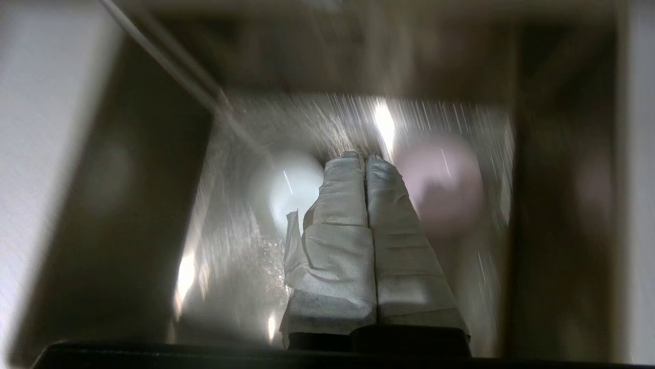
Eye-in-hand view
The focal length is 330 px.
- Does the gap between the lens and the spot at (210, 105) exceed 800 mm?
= No
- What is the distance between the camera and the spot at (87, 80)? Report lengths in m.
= 0.374
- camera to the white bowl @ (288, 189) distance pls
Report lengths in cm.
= 50.7
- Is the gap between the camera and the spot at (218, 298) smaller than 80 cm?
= Yes
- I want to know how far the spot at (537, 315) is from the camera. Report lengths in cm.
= 33.5
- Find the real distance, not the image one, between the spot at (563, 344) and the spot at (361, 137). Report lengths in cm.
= 34.1
